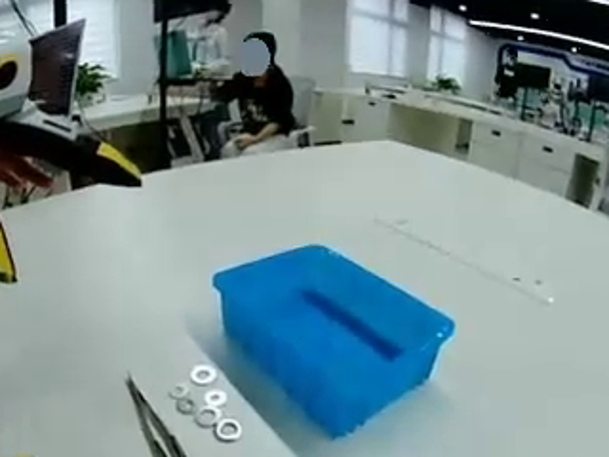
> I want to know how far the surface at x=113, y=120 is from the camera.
Roughly 210 cm.
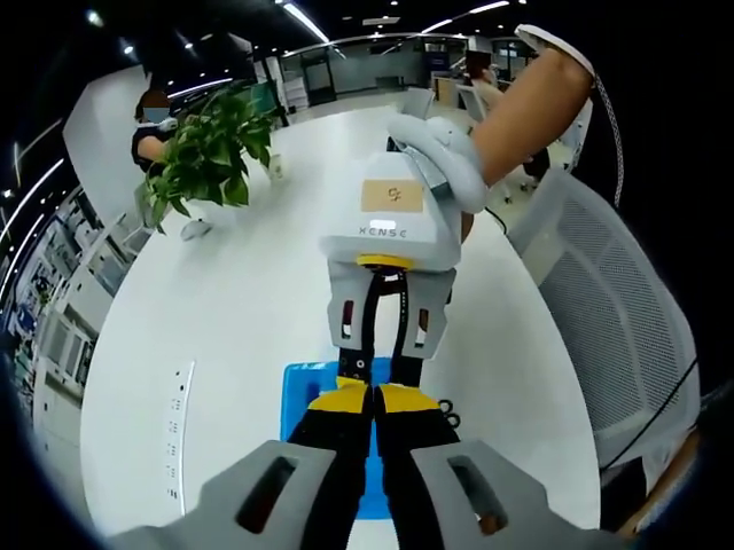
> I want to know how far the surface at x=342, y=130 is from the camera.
Roughly 101 cm.
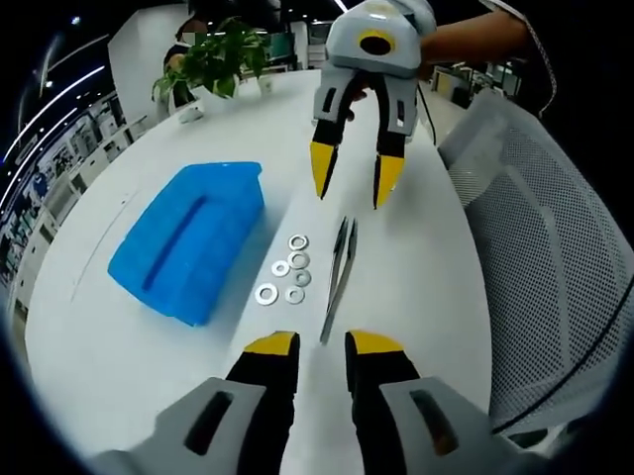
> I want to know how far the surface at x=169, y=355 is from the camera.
Roughly 13 cm.
